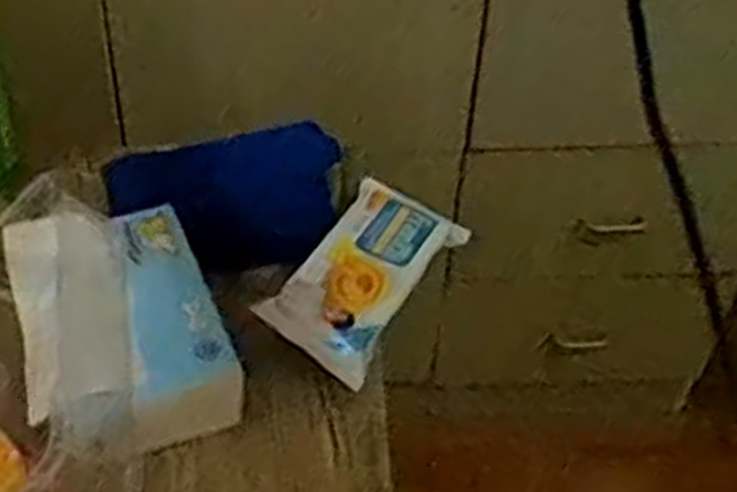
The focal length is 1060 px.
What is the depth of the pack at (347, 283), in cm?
66.2
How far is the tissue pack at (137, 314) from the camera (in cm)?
60.5
